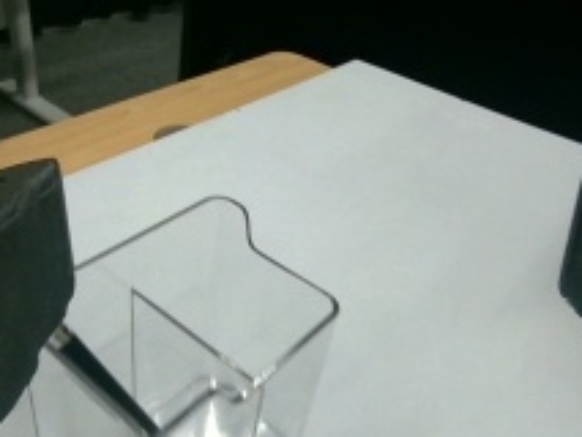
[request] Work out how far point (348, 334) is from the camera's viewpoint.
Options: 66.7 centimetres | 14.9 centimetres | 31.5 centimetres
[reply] 31.5 centimetres
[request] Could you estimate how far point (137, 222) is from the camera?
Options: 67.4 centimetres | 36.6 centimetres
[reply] 36.6 centimetres
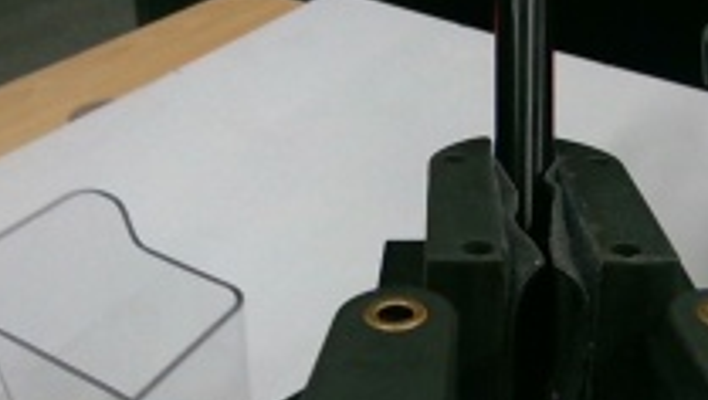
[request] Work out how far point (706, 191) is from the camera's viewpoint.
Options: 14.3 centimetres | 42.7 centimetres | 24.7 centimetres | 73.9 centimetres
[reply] 42.7 centimetres
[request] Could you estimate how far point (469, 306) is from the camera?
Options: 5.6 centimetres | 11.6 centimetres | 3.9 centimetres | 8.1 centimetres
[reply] 8.1 centimetres
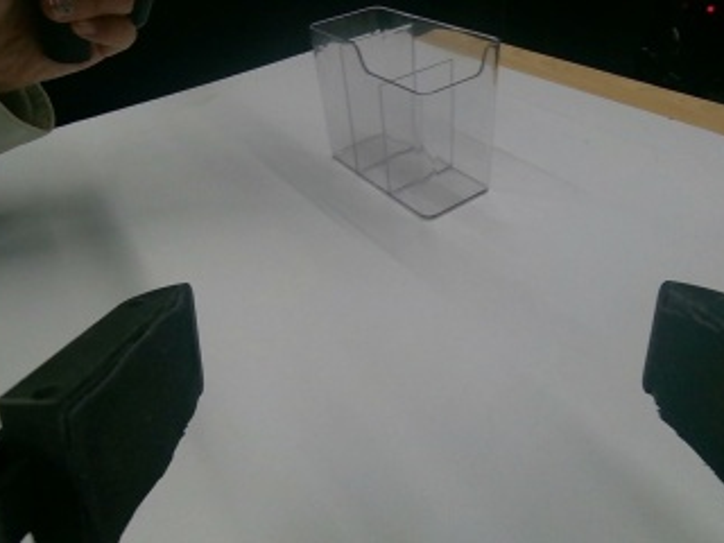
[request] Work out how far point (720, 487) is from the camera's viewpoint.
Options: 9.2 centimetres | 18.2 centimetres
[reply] 18.2 centimetres
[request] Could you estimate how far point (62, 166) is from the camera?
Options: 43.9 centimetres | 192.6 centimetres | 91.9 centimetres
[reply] 43.9 centimetres
